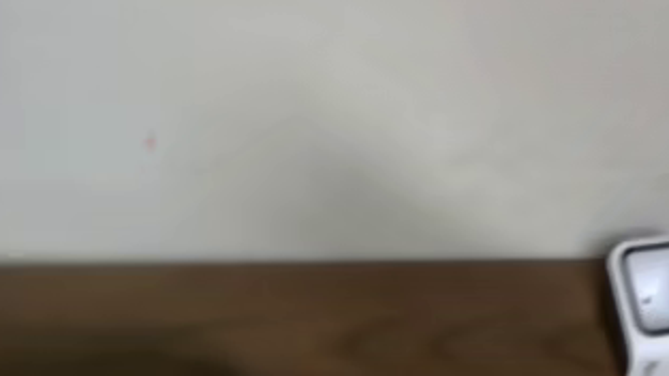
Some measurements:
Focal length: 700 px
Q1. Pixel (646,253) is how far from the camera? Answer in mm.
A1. about 608 mm

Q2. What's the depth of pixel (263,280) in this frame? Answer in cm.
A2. about 74.0 cm

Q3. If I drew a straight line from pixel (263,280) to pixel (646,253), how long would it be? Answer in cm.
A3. about 38.5 cm

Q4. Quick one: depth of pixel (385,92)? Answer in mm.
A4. about 578 mm

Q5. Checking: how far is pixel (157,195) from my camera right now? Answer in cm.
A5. about 69.9 cm

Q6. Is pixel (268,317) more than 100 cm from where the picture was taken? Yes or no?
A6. no

